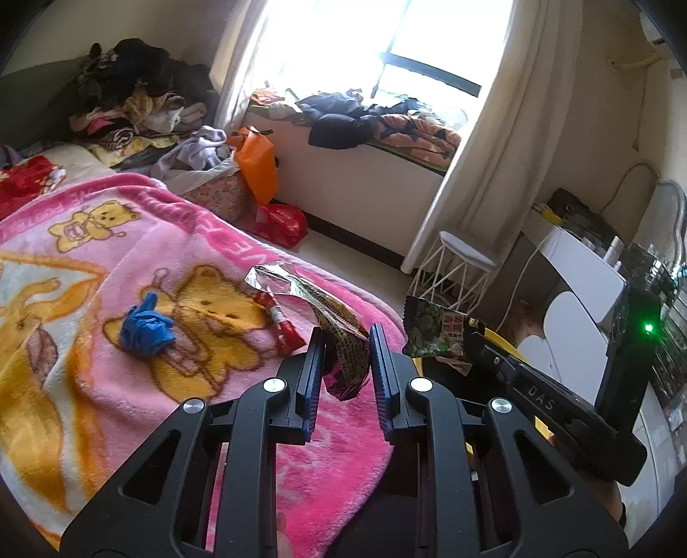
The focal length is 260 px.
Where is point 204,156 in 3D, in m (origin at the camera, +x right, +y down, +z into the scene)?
(-0.731, -0.615, 1.154)

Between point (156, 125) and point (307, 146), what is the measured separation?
97.1 cm

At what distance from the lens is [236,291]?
348 millimetres

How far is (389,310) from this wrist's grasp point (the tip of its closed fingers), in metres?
0.322

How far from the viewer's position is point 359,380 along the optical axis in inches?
4.33

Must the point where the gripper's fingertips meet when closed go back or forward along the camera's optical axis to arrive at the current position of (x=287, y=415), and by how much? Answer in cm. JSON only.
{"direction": "back", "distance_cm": 6.2}

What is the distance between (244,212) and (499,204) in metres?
1.440

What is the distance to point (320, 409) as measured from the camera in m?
0.244

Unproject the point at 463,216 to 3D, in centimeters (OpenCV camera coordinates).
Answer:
(63.0, -30.0, 127.4)

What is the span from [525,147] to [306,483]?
149.8 cm

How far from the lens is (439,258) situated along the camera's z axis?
120.3 centimetres

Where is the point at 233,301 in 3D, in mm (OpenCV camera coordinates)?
(-147, 38, 331)

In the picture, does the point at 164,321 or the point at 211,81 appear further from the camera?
the point at 211,81

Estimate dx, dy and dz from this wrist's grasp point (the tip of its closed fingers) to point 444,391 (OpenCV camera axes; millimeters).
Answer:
(32, 3, -56)

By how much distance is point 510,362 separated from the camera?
5.78 inches

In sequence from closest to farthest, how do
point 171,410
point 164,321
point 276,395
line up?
point 276,395, point 171,410, point 164,321

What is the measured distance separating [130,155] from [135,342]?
1.495 m

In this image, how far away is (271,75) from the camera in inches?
65.44

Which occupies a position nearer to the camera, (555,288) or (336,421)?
(336,421)

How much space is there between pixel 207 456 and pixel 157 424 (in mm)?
176

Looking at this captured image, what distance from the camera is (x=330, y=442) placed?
21.6 cm

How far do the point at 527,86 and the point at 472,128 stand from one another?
18.92 inches

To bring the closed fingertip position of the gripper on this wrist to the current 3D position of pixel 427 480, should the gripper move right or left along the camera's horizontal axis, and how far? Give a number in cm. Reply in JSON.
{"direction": "right", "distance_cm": 2.1}

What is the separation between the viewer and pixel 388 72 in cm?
169.4

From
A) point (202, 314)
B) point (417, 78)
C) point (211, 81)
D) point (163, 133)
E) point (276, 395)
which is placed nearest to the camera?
point (276, 395)

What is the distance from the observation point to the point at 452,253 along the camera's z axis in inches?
45.73

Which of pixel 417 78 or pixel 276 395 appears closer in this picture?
pixel 276 395
